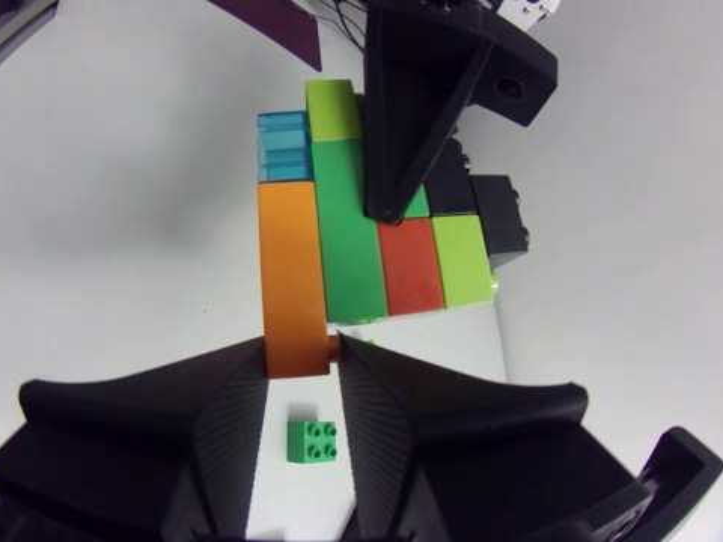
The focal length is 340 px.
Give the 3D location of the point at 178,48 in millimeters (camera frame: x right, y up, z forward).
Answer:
(-180, 230, 261)

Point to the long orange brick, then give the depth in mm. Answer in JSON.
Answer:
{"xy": [292, 271], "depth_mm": 101}

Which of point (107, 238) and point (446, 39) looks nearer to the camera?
point (446, 39)

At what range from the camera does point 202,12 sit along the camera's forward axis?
1.015 feet

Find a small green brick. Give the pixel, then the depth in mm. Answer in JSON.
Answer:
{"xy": [318, 441], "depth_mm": 223}

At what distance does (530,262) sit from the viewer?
70.6 cm

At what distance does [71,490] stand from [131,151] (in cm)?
24.5

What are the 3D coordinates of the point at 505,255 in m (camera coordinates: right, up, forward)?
(0.054, 0.005, 0.121)

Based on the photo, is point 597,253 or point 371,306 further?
point 597,253

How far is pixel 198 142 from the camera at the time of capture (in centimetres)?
24.9

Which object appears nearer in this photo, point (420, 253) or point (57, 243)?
point (420, 253)

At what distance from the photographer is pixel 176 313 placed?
7.61 inches

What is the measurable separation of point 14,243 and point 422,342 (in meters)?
0.418

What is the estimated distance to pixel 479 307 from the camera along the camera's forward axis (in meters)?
0.643

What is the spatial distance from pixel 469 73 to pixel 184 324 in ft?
0.676

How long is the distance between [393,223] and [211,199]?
189 millimetres

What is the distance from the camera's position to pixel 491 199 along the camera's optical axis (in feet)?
0.398

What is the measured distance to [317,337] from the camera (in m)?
0.100

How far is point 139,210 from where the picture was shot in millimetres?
191
